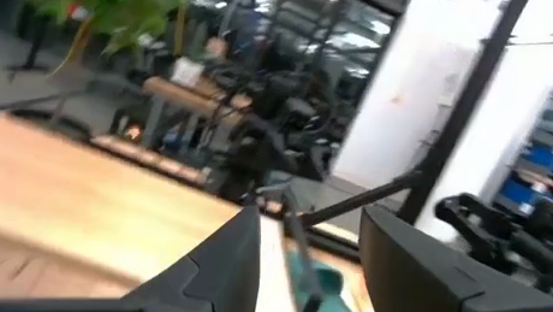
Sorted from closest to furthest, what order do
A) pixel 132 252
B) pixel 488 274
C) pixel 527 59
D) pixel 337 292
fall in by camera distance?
1. pixel 488 274
2. pixel 132 252
3. pixel 337 292
4. pixel 527 59

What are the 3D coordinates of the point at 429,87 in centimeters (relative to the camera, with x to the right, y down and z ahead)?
(171.4, -76.5, 434.4)

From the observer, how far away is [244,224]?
9.1 cm

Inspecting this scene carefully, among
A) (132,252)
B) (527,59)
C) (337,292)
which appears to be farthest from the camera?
(527,59)

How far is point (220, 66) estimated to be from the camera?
232.1 centimetres

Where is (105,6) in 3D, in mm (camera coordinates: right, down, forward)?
(-216, -188, 490)

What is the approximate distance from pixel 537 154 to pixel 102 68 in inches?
189.56

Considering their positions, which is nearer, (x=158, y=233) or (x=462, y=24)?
(x=158, y=233)

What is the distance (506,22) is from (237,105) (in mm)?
1577

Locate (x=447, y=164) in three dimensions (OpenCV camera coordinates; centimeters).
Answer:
(35.2, 1.7, 79.7)

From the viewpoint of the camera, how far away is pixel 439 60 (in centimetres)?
428.4

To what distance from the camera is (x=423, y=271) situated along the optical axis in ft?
0.23

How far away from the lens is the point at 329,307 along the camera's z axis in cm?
58.9

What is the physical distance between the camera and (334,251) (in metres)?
0.88

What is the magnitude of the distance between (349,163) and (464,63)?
5.523 ft

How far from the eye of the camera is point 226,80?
218.4 centimetres

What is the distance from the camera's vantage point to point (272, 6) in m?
4.29

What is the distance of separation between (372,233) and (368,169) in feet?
15.25

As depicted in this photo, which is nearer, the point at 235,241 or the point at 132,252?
the point at 235,241

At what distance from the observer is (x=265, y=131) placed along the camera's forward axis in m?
0.63

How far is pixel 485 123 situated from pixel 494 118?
109 millimetres

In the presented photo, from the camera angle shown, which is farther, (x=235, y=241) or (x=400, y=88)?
(x=400, y=88)

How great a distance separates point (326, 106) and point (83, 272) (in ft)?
1.76
